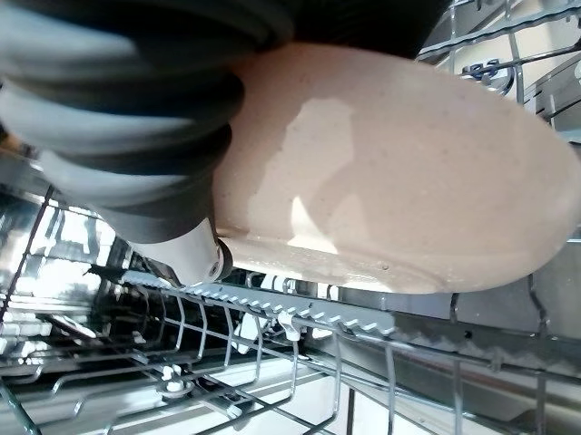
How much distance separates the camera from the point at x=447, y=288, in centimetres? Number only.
10
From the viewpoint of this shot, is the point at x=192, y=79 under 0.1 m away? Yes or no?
yes
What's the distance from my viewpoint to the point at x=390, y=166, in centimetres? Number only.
8
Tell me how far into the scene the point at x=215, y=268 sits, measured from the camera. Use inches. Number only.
4
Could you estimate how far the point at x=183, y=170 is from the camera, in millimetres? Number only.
65
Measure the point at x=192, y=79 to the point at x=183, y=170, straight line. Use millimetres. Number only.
19
